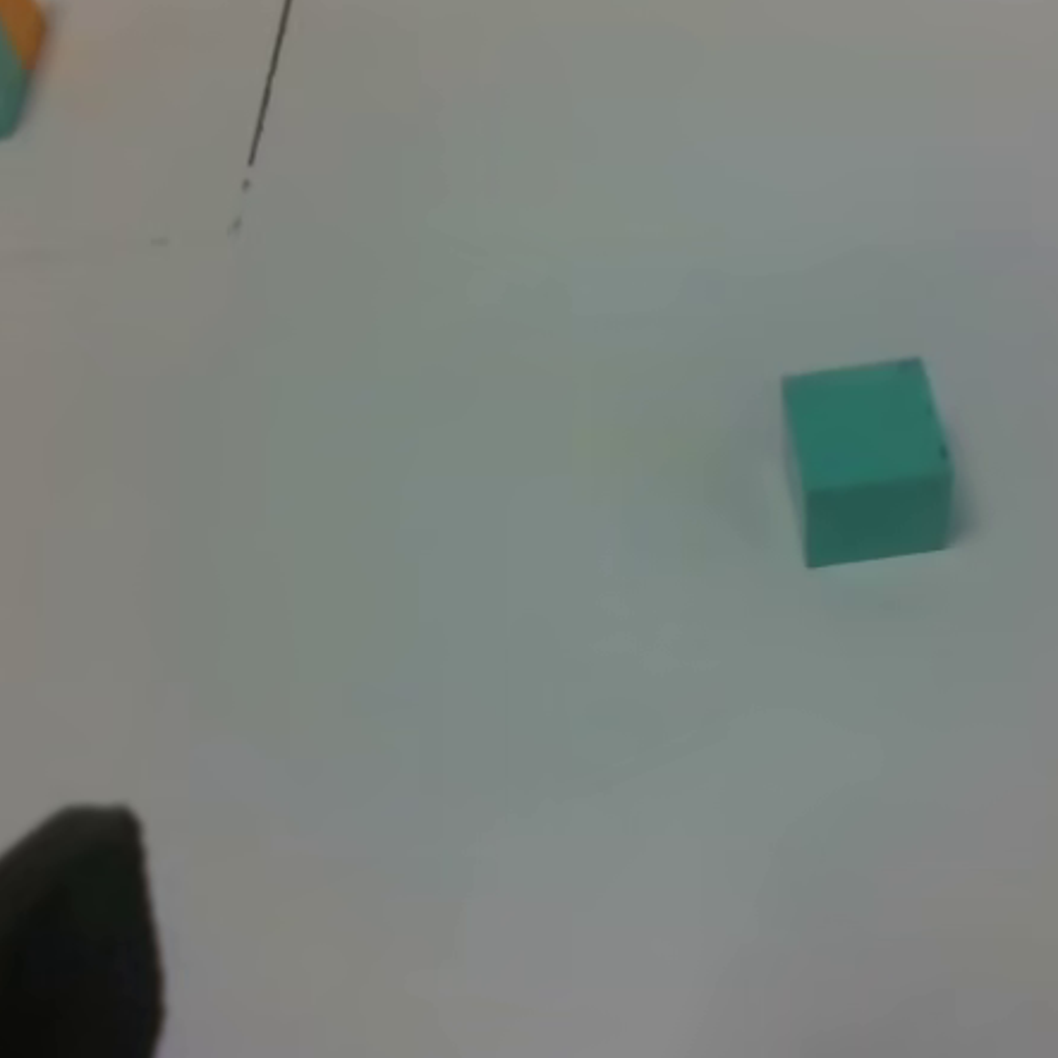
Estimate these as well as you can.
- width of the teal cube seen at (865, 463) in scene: 4.2 cm
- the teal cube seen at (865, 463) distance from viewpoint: 39.5 cm
